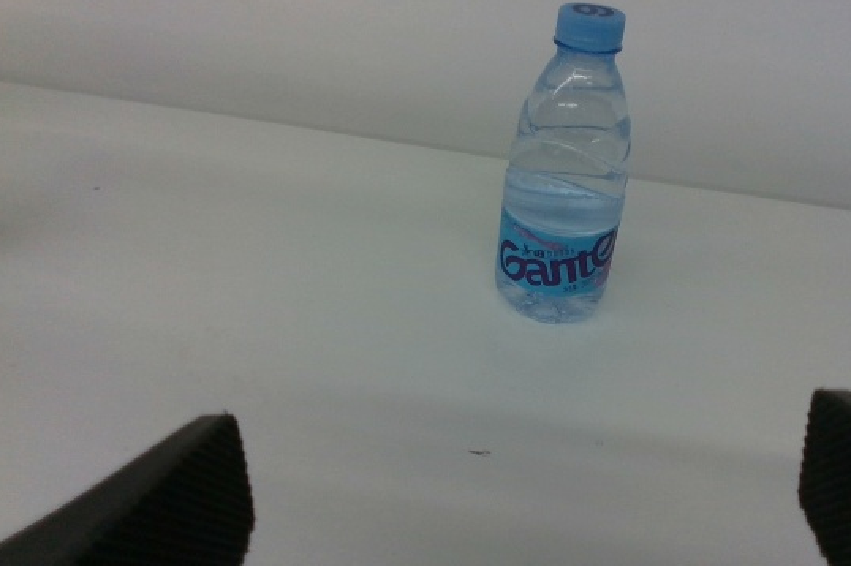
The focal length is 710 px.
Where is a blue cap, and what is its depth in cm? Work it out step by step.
Location: (589, 22)
Endpoints: (557, 23), (622, 32)
Apparent span = √((622 − 557)² + (32 − 23)²) = 66 px
True span ≈ 2.9 cm
Distance = focal length × true span ÷ apparent span = 710 × 2.9 ÷ 66 = 31.2 cm
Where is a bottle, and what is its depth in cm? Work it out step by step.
Location: (565, 181)
Endpoints: (510, 154), (626, 171)
Apparent span = √((626 − 510)² + (171 − 154)²) = 117 px
True span ≈ 5.8 cm
Distance = focal length × true span ÷ apparent span = 710 × 5.8 ÷ 117 = 35.2 cm
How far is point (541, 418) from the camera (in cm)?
33.7
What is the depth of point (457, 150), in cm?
62.9
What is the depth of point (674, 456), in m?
0.327
